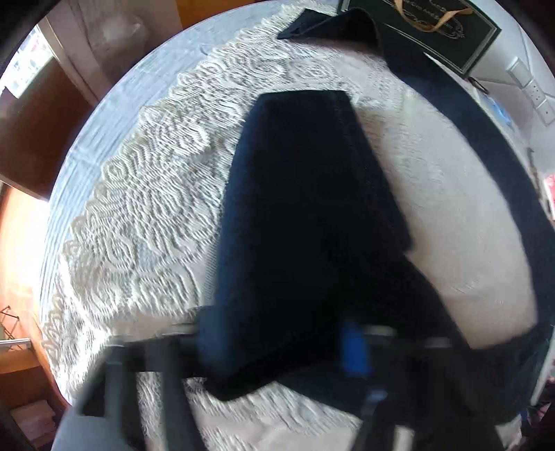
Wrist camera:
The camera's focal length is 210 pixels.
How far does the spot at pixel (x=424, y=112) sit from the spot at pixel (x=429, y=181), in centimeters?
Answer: 9.5 centimeters
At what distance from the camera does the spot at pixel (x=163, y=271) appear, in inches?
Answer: 4.8 inches
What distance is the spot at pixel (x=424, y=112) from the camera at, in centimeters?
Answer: 16.3 centimeters
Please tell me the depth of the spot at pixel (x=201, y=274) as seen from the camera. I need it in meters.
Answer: 0.122 meters
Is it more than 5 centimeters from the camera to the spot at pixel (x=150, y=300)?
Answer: yes
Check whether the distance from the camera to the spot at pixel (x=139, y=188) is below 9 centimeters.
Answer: no
